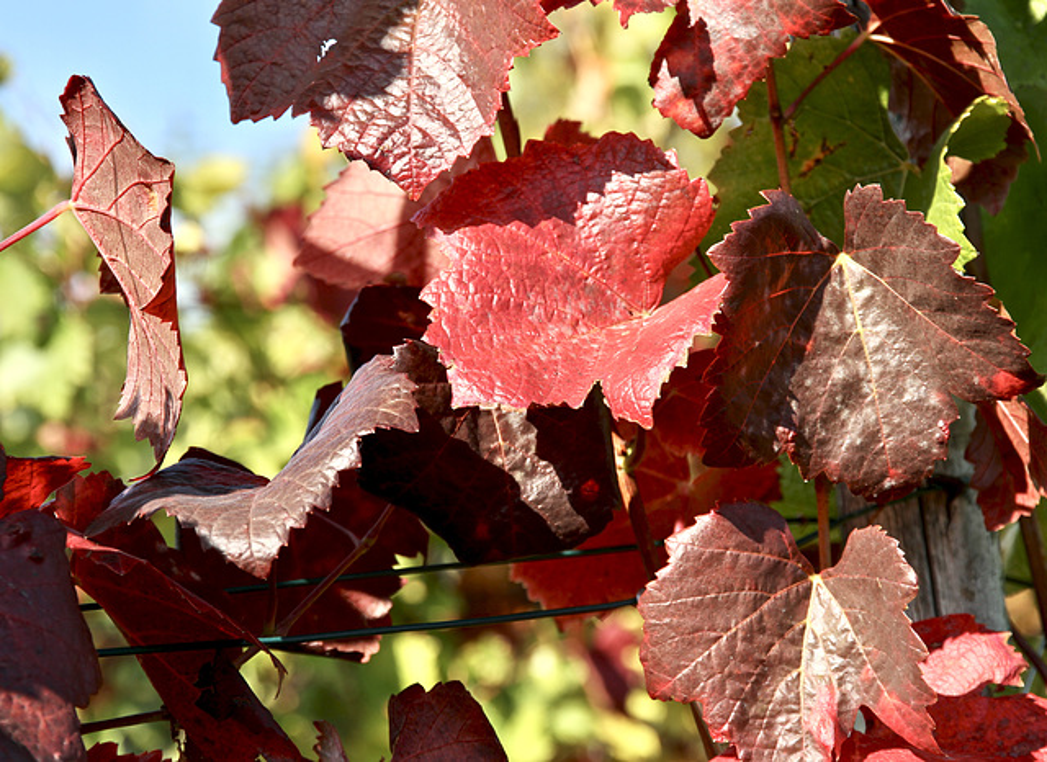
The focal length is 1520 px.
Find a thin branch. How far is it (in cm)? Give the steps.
Pixel: (777, 128)
Edge pixels: (768, 61), (786, 192)
Size in pixels = √((786 − 768)² + (192 − 61)²) = 132 px
True size ≈ 4.9 cm
Depth = focal length × true size / size in pixels = 1520 × 4.9 / 132 = 56.4 cm
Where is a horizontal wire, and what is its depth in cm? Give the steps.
Pixel: (363, 632)
Edge pixels: (98, 656), (633, 602)
Size in pixels = √((633 − 98)² + (656 − 602)²) = 538 px
True size ≈ 19.3 cm
Depth = focal length × true size / size in pixels = 1520 × 19.3 / 538 = 54.5 cm
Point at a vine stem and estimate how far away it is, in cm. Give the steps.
Pixel: (329, 578)
Edge pixels: (238, 666), (391, 504)
Size in pixels = √((391 − 238)² + (666 − 504)²) = 223 px
True size ≈ 8.4 cm
Depth = focal length × true size / size in pixels = 1520 × 8.4 / 223 = 57.3 cm
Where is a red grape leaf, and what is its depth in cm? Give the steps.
Pixel: (130, 254)
Edge pixels: (90, 80), (162, 460)
Size in pixels = √((162 − 90)² + (460 − 80)²) = 387 px
True size ≈ 13.2 cm
Depth = focal length × true size / size in pixels = 1520 × 13.2 / 387 = 51.8 cm
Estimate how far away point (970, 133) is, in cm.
56.6
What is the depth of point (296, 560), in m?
0.62
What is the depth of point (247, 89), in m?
0.50
